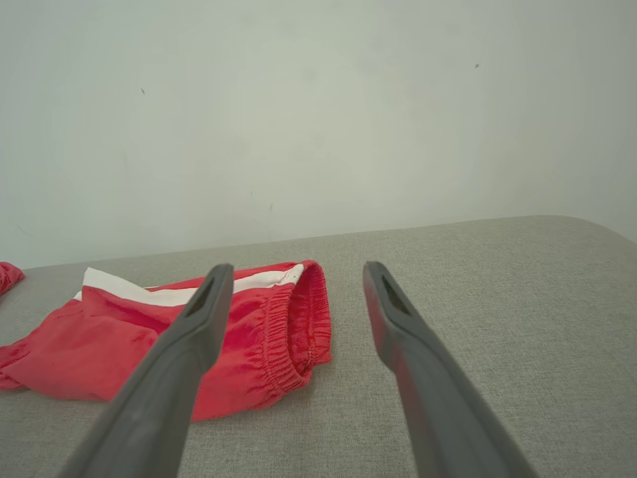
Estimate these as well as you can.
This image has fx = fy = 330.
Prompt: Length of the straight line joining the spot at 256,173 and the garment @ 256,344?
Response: 0.475 m.

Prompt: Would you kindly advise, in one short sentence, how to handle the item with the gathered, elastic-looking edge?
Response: Pinch the fabric gently and lift it slowly so that it doesn't snag or stretch.

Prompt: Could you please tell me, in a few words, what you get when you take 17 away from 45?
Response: You get 28.

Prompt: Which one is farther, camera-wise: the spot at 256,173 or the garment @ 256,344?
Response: The spot at 256,173.

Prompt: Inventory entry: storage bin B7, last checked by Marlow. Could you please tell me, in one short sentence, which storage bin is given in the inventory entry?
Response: The storage bin given is B7.

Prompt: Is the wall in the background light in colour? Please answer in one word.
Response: Yes

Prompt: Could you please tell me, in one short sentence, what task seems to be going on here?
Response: The gripper seems to be getting ready to pick up or fold a red garment.

